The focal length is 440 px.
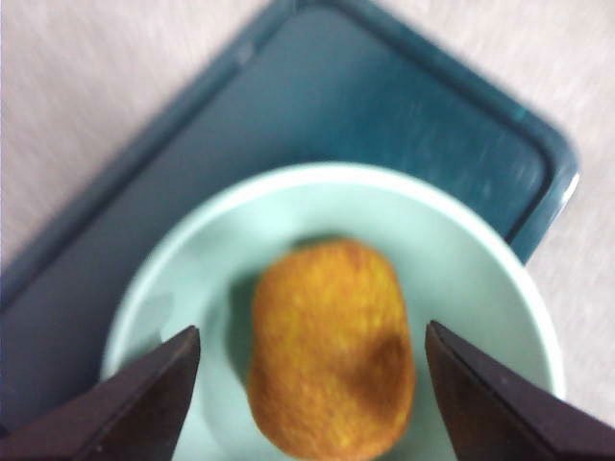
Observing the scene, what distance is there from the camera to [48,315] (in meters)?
0.168

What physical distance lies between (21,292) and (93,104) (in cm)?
8.5

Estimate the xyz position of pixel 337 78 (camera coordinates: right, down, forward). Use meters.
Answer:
(0.010, -0.070, 0.200)

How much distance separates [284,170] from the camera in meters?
0.188

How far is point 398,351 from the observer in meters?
0.134

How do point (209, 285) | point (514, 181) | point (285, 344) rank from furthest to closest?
1. point (514, 181)
2. point (209, 285)
3. point (285, 344)

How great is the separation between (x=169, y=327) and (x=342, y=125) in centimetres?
11.1

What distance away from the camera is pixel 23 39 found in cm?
20.0

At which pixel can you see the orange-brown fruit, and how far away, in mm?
(332,350), 129 mm

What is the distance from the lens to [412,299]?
0.164 meters

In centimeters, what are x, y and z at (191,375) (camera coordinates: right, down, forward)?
(-3.2, 3.8, 11.5)

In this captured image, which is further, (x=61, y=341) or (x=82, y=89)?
(x=82, y=89)

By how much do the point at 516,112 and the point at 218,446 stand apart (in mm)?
185

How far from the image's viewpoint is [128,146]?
18.5 centimetres

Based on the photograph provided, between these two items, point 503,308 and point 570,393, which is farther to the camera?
point 570,393

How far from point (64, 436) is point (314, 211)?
96 mm

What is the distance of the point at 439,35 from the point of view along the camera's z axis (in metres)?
0.211

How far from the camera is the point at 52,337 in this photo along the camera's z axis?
0.546ft
